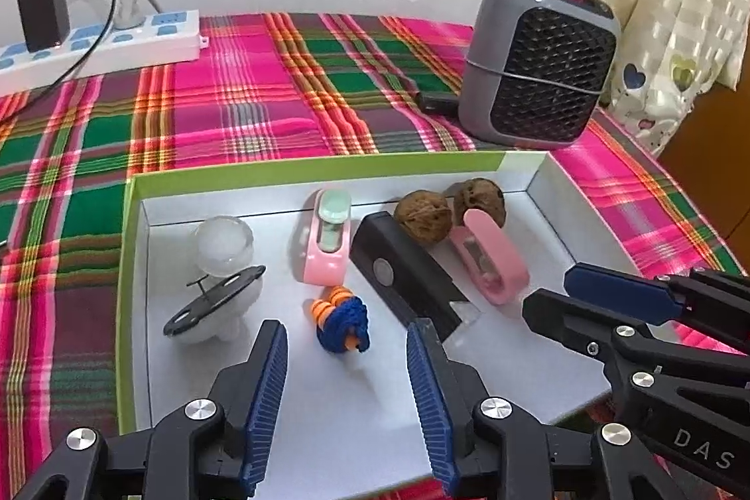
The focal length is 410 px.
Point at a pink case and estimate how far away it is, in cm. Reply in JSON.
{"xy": [502, 277], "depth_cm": 18.2}
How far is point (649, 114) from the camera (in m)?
0.62
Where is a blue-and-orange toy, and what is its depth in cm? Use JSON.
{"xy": [340, 315], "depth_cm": 15.7}
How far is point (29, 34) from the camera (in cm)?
25.3
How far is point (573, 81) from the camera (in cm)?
24.7
